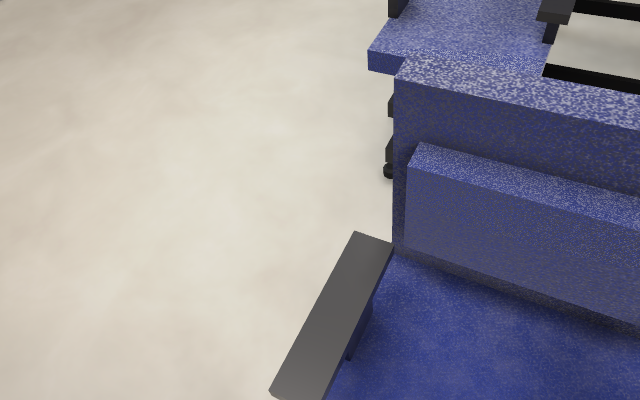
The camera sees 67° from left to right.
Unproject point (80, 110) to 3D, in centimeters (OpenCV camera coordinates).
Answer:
(-109.3, -40.9, 221.1)

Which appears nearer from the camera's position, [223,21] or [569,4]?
[569,4]

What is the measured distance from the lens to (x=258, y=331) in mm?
1446

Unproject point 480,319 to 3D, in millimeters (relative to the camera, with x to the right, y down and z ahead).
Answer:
(280, 209, 846)

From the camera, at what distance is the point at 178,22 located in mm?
2595

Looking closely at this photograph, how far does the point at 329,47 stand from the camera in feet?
7.553

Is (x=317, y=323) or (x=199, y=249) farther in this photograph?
(x=199, y=249)

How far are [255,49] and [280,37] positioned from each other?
0.145 m

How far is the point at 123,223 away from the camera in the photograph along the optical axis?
1765 mm

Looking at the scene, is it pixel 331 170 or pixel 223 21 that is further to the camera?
pixel 223 21

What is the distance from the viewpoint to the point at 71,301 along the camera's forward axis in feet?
5.192

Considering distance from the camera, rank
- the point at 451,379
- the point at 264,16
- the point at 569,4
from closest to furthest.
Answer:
the point at 451,379 → the point at 569,4 → the point at 264,16

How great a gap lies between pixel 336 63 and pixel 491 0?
0.882 m

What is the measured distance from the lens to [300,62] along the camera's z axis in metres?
2.254

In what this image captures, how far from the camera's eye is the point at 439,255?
0.787 metres

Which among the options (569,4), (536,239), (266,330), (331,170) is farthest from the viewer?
(331,170)

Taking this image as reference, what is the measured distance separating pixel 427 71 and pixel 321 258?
1.029 metres

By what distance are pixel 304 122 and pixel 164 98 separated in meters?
0.688

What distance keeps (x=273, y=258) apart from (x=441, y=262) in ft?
2.641

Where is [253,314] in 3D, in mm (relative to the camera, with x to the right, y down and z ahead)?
(-204, 350, 1482)

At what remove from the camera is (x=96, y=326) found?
1.516 m

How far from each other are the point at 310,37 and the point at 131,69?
890mm

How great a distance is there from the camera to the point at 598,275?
2.128ft
